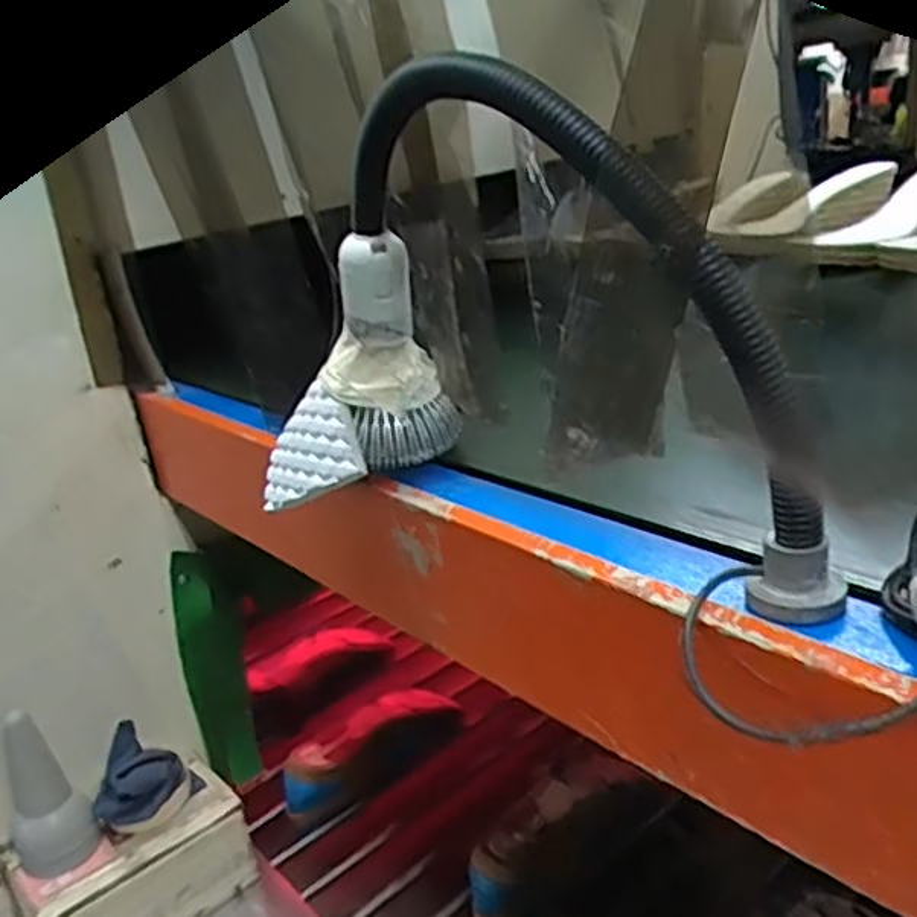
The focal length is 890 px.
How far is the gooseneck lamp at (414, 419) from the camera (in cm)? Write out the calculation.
Edges: (265, 470), (844, 596)
True size ~ 27.1 cm
Size in pixels = sqrt((844 - 265)**2 + (596 - 470)**2) = 593 px
Depth = focal length * true size / size in pixels = 890 * 27.1 / 593 = 40.7 cm
